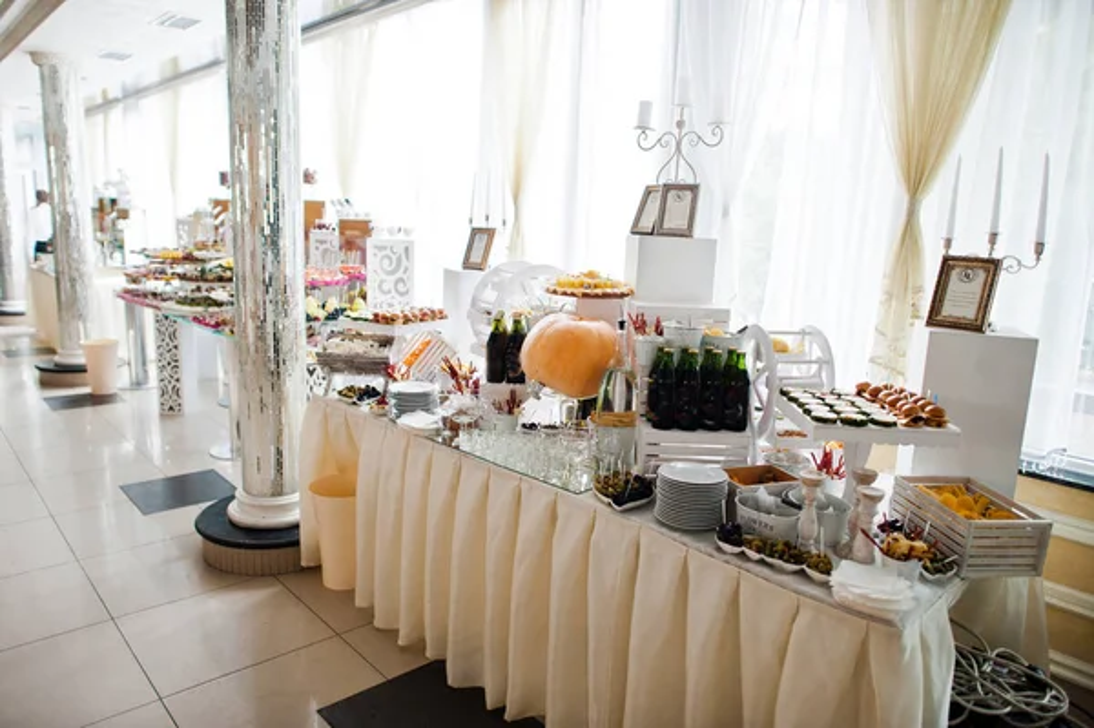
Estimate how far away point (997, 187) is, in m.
1.994
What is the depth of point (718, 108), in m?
3.486
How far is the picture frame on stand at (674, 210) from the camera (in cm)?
266.4
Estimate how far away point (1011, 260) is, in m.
2.031
